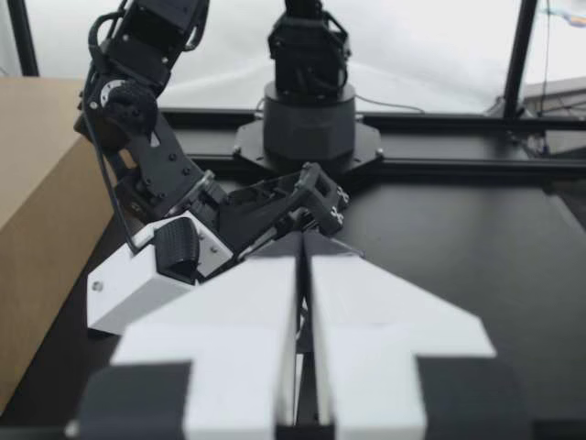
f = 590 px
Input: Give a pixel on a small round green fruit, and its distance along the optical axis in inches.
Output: No small round green fruit in view, so I can't say.
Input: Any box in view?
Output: yes
